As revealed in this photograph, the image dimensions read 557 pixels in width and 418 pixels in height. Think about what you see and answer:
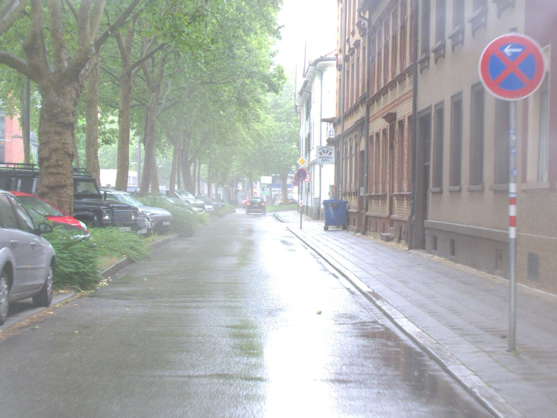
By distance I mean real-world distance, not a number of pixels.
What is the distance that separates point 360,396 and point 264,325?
4.75m

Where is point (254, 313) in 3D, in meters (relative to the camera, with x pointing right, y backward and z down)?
(-0.28, -14.53, 1.25)

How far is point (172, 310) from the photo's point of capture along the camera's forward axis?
15.1m

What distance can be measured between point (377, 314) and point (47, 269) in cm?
411

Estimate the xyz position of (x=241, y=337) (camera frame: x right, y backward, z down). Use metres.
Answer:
(-0.38, -12.18, 1.29)

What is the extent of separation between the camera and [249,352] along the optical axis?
1121 centimetres

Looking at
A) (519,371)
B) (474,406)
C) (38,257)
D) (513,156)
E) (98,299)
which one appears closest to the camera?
(474,406)

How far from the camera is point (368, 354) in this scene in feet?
36.9

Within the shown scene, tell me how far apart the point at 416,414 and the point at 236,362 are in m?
2.59

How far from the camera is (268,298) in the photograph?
1694 cm

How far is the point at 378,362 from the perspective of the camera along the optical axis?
424 inches

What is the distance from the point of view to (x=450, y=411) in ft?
27.6

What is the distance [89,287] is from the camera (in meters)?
18.3

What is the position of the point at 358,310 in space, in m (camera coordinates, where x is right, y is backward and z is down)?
(1.04, -15.61, 1.30)

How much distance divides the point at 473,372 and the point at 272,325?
3.61 meters

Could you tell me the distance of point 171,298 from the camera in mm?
16554

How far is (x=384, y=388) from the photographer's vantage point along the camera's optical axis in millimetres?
9320

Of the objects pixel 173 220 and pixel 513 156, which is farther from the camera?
pixel 173 220

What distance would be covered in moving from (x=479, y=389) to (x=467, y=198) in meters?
16.0

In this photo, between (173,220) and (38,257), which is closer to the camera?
(38,257)

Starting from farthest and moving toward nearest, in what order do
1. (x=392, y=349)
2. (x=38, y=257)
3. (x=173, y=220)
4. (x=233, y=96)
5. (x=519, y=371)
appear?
1. (x=233, y=96)
2. (x=173, y=220)
3. (x=38, y=257)
4. (x=392, y=349)
5. (x=519, y=371)

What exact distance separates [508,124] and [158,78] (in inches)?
1423

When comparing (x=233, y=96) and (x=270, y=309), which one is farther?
(x=233, y=96)
